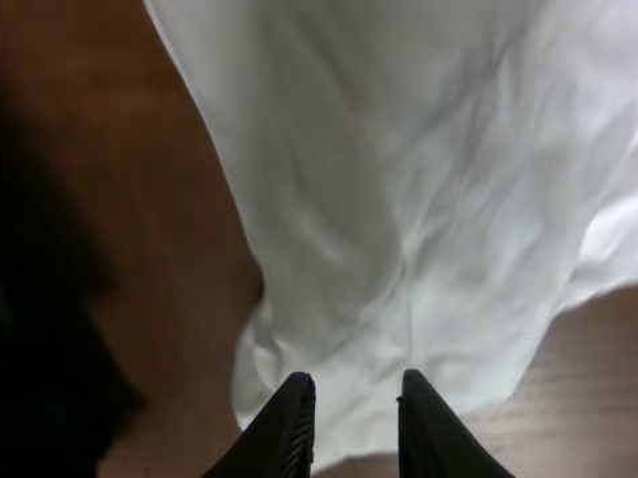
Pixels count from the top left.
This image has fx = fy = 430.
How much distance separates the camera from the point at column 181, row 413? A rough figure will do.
It's roughly 21 centimetres from the lens.
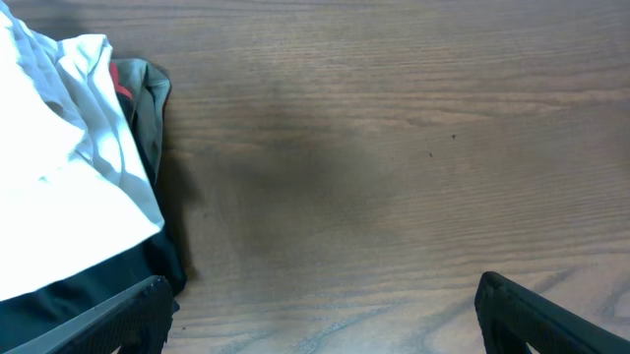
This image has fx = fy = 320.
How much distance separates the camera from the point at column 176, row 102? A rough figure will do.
It's roughly 36 centimetres from the lens.
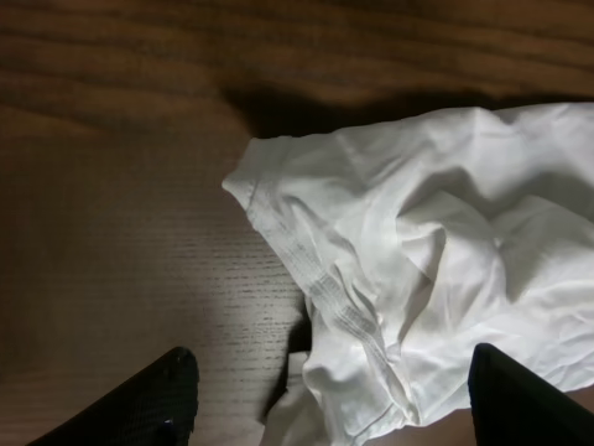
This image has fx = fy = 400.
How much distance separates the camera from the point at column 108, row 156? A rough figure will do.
It's roughly 20 centimetres from the lens.
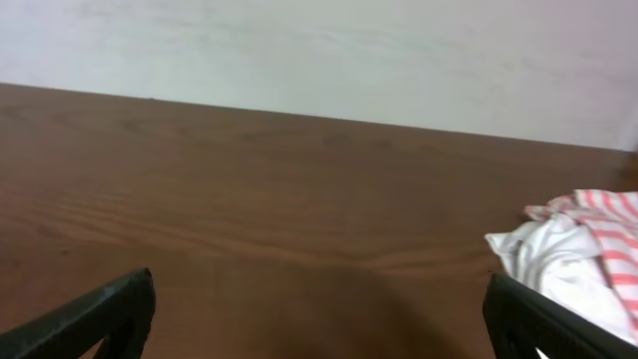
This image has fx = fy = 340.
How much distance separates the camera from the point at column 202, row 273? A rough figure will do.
It's roughly 31 centimetres from the lens.
